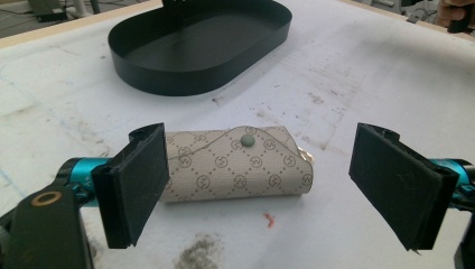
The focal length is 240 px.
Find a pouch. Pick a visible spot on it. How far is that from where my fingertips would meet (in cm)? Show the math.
Where the fingertips would meet: at (259, 148), depth ≈ 11.2 cm
Pouch: at (238, 164), depth ≈ 16.8 cm
Ahead = object depth - fingertip depth = 16.8 - 11.2 = 5.6 cm
Right of the fingertips ≈ -1.0 cm
Down from the fingertips ≈ 1.4 cm
Straight-line distance = √(ahead² + right² + down²) = √(5.6² + (-1.0)² + 1.4²) = 5.9 cm
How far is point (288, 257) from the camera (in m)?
0.154
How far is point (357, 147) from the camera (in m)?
0.099
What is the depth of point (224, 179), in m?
0.162
